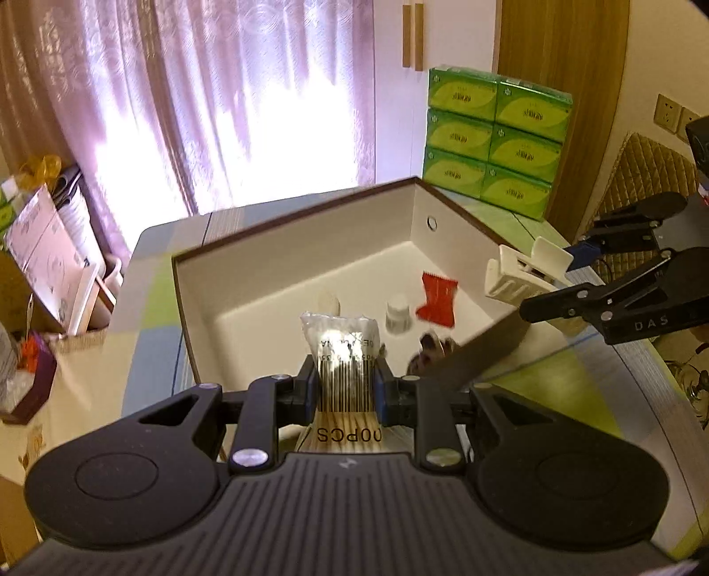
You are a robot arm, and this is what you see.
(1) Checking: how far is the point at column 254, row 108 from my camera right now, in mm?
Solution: 1231 mm
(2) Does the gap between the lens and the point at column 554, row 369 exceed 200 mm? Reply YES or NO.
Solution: YES
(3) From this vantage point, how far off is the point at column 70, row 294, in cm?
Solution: 87.2 cm
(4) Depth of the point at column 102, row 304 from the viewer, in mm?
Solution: 1099 mm
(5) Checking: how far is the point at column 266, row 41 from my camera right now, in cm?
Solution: 104.0 cm
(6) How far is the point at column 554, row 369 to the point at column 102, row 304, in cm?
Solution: 149.4 cm
